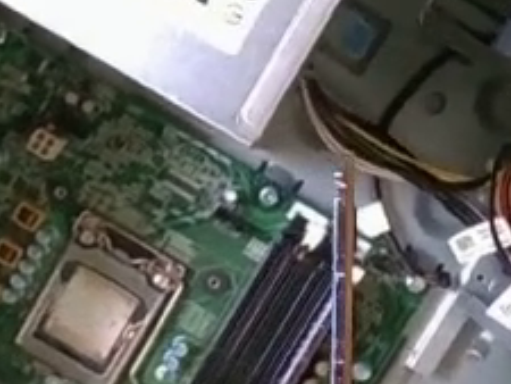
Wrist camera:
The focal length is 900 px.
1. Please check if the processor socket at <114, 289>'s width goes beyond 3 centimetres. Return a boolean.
True
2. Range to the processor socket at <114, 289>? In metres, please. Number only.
0.380
